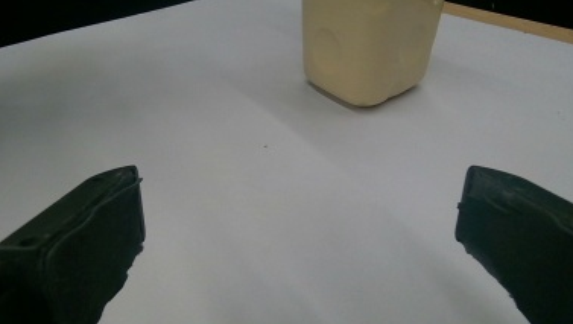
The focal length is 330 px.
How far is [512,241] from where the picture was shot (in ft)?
0.244

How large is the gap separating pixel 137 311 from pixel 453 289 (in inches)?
5.60

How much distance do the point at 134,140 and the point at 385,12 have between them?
0.645ft

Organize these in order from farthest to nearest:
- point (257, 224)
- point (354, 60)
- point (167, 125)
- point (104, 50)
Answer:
point (104, 50)
point (167, 125)
point (354, 60)
point (257, 224)

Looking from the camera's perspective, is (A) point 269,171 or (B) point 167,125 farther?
(B) point 167,125

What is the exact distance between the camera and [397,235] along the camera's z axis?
17.2 centimetres

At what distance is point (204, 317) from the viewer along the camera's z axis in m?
0.145

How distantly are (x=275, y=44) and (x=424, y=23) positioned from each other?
172 mm

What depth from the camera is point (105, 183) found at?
75mm

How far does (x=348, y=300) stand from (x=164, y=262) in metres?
0.092

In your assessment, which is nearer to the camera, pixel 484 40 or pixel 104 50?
pixel 484 40

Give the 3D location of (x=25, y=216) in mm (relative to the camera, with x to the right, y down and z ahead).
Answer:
(-160, 34, 194)

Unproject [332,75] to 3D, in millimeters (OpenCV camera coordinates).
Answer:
(35, -66, 253)

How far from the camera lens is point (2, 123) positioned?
26.9 cm

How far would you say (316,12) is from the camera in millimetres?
235

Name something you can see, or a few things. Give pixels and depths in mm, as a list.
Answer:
- cup [371, 34]: 214 mm

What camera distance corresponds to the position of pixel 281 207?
190mm

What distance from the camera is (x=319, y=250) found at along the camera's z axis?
16.8 centimetres
